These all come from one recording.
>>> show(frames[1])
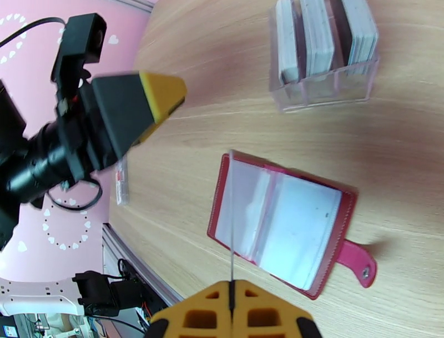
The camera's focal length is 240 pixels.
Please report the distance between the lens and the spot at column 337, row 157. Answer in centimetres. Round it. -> 19 cm
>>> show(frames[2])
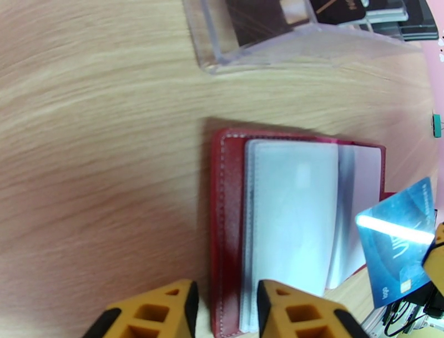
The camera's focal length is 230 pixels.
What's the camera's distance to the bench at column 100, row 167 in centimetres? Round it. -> 7 cm
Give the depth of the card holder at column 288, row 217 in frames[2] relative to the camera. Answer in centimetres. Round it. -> 10 cm
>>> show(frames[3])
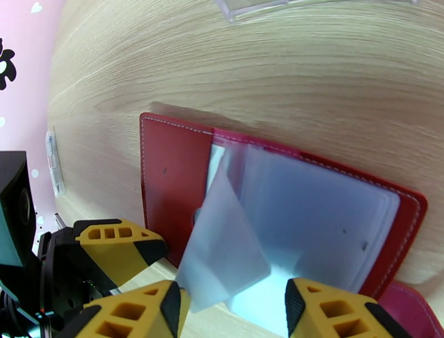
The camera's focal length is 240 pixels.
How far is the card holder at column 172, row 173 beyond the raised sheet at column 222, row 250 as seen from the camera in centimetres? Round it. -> 4 cm
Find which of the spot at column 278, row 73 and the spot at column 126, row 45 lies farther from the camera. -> the spot at column 126, row 45
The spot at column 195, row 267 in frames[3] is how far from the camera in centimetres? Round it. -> 11 cm
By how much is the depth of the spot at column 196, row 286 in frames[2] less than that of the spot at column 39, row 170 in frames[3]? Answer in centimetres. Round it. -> 35 cm
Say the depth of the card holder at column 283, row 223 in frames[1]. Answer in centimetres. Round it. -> 21 cm
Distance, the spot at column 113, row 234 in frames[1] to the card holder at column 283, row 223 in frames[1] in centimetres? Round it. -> 52 cm
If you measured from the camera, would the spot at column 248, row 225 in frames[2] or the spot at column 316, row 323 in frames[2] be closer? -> the spot at column 316, row 323 in frames[2]
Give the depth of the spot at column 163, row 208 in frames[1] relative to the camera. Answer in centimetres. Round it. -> 38 cm
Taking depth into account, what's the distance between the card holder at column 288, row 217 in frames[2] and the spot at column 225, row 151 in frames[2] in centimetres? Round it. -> 4 cm
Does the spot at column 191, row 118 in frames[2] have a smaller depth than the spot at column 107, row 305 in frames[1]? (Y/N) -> Y
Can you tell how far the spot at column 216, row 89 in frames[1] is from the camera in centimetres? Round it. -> 30 cm
